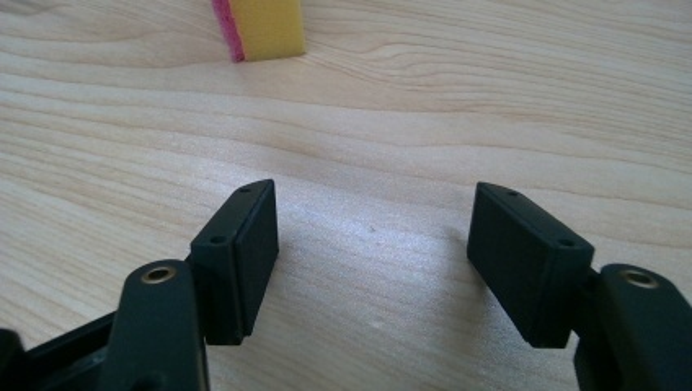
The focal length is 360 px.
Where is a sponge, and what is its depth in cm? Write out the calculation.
Location: (260, 23)
Opposite edges: (222, 30), (302, 30)
Size in pixels = 302 − 222 = 80 px
Physical size ≈ 3.0 cm
Depth = focal length × physical size / size in pixels = 360 × 3.0 / 80 = 13.5 cm
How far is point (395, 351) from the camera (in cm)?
9.6
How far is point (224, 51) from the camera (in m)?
0.151
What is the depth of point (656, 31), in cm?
16.1
